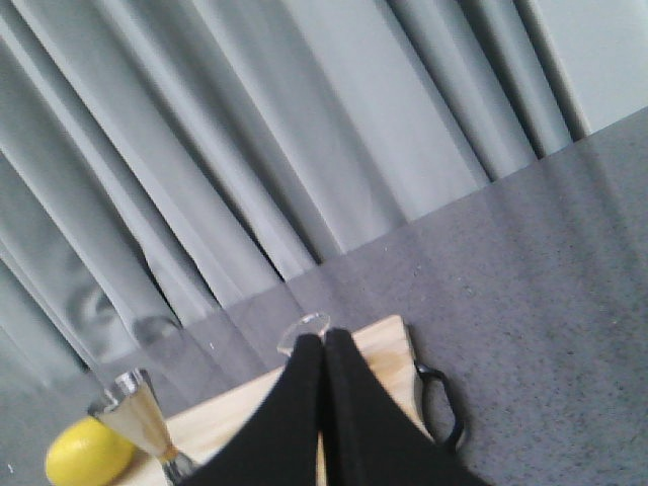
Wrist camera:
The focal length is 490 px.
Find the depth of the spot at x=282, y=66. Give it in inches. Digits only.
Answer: 28.4
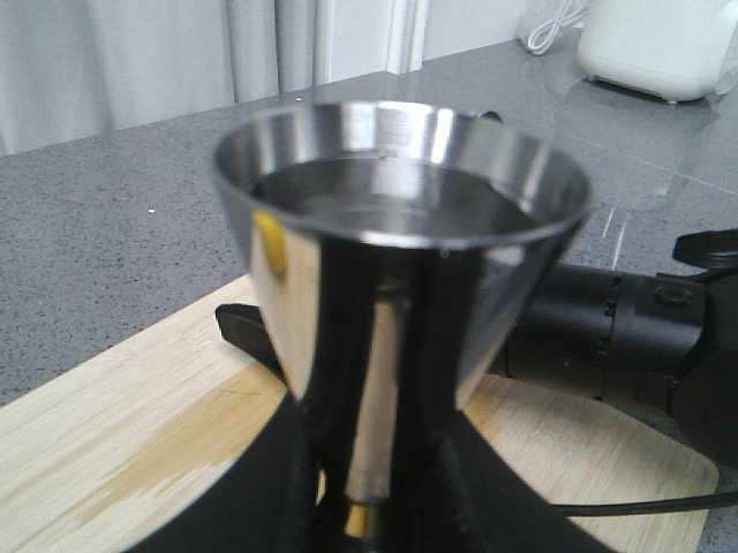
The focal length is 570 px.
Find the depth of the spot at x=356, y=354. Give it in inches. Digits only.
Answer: 2.6
